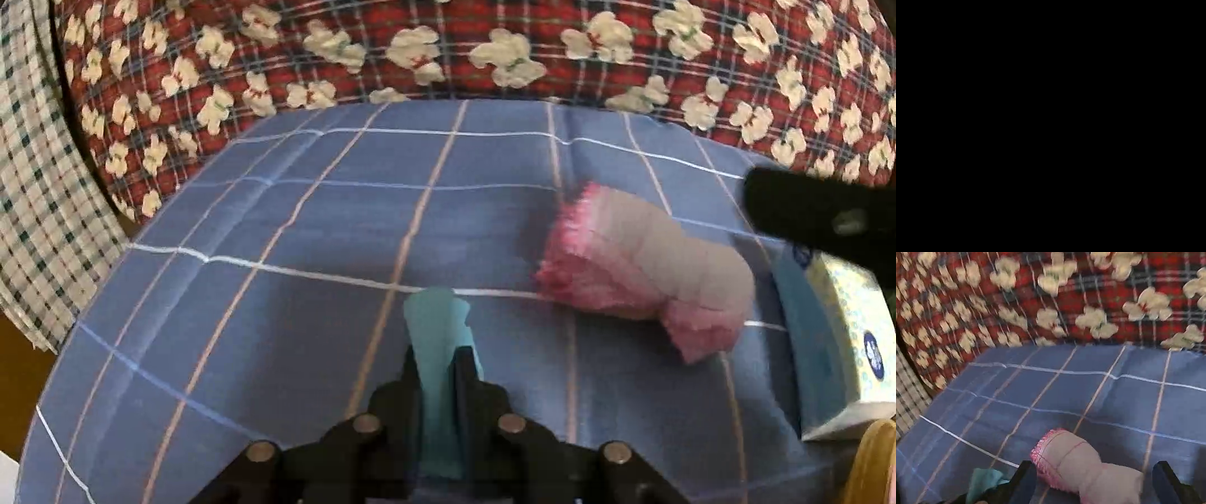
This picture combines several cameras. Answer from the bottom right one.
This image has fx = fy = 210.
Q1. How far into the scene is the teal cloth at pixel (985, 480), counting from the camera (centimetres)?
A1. 19.2 centimetres

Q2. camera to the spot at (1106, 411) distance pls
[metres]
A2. 0.261 metres

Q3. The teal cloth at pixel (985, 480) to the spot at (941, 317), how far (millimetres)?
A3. 593 millimetres

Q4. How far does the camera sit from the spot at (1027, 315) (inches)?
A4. 16.9 inches

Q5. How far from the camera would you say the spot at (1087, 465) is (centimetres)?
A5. 16.0 centimetres

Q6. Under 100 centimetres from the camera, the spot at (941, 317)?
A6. Yes

